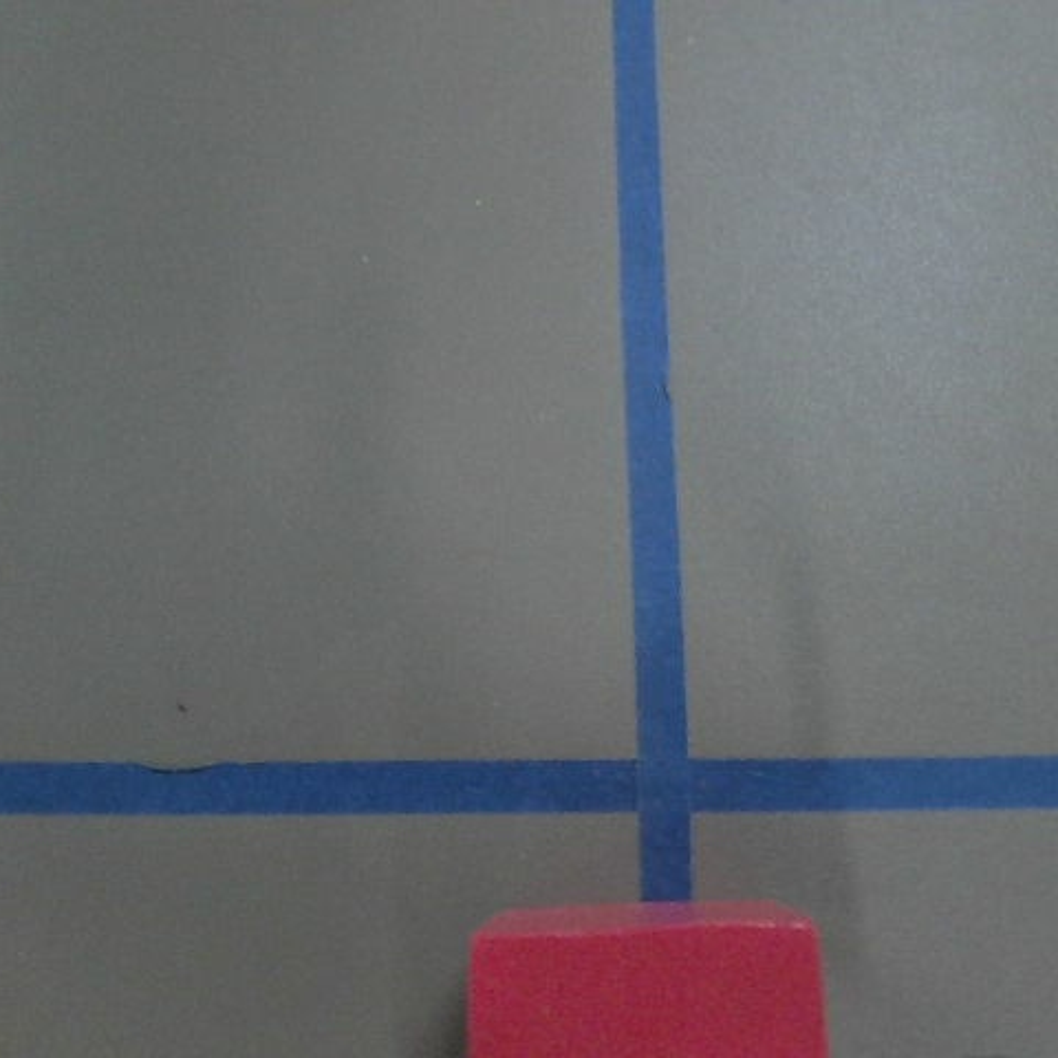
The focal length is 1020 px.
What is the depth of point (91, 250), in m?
0.231
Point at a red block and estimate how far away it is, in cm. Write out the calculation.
Location: (611, 979)
Endpoints: (470, 979), (821, 979)
Apparent size = 821 - 470 = 351 px
Physical size ≈ 4.9 cm
Distance from the camera = focal length · physical size / apparent size = 1020 · 4.9 / 351 = 14.2 cm
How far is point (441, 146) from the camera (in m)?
0.237
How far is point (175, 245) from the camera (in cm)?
23.1
